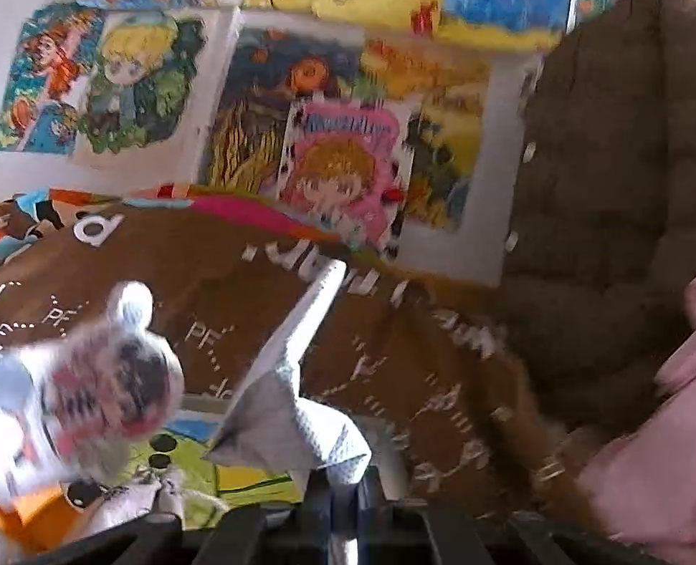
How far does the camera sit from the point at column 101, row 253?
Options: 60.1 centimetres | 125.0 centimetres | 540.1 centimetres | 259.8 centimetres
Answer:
60.1 centimetres
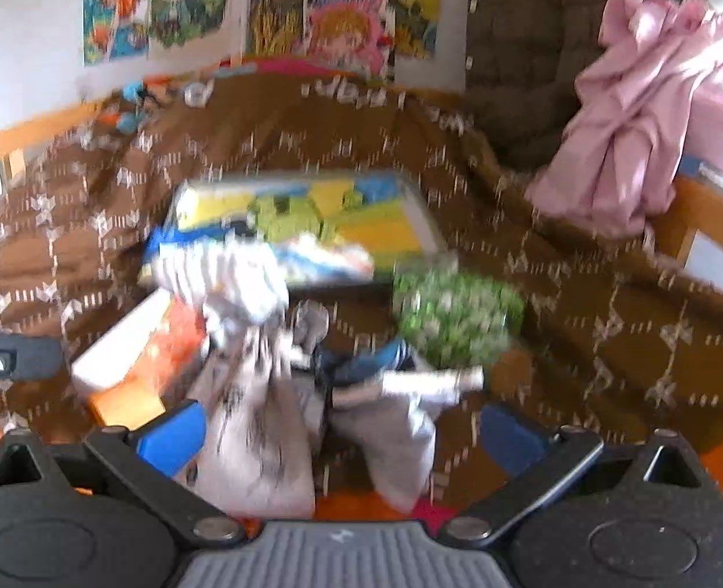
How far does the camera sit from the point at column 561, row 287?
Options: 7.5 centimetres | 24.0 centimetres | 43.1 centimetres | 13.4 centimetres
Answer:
43.1 centimetres
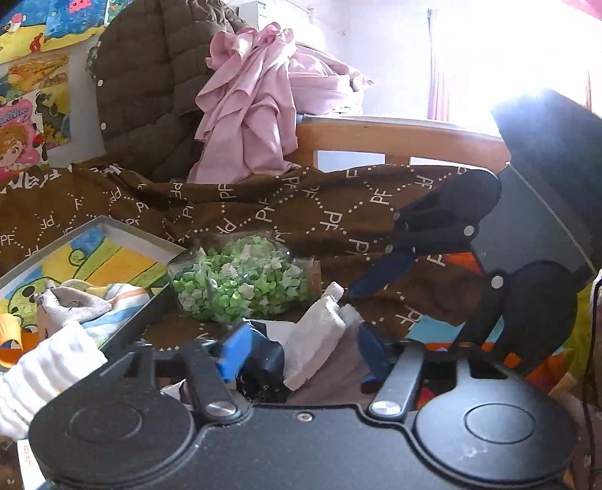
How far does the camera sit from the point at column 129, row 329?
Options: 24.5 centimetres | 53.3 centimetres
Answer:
24.5 centimetres
